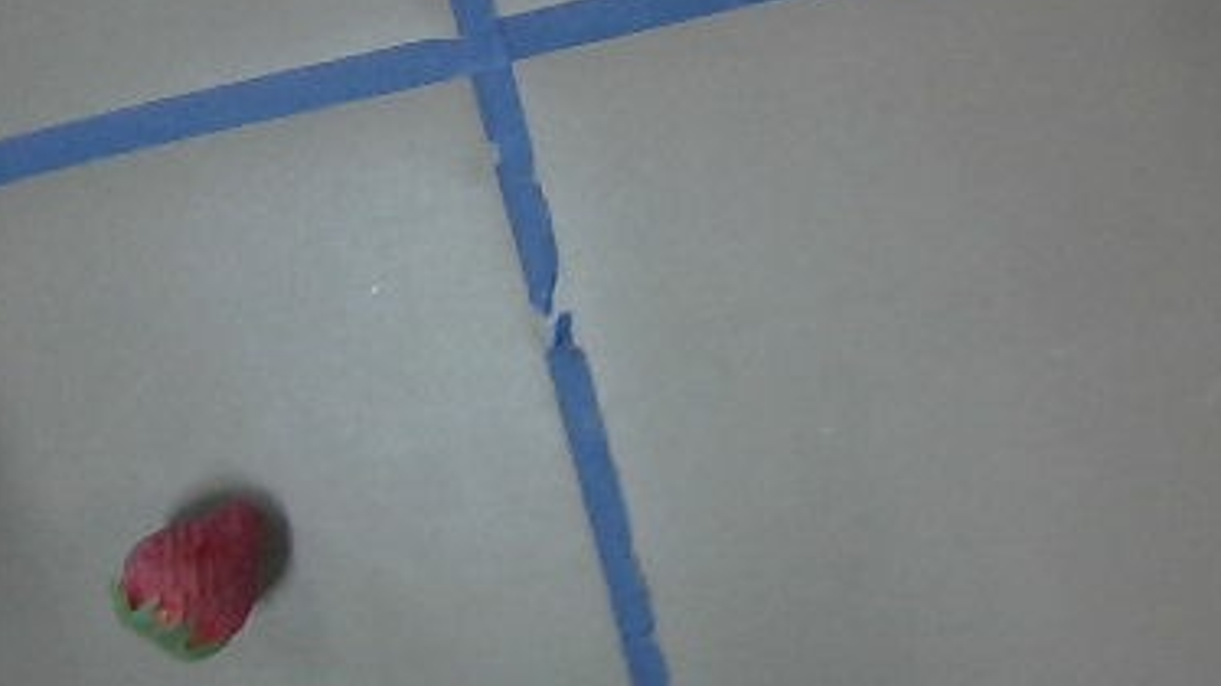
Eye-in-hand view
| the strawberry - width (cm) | 2.9 |
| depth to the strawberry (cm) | 35.2 |
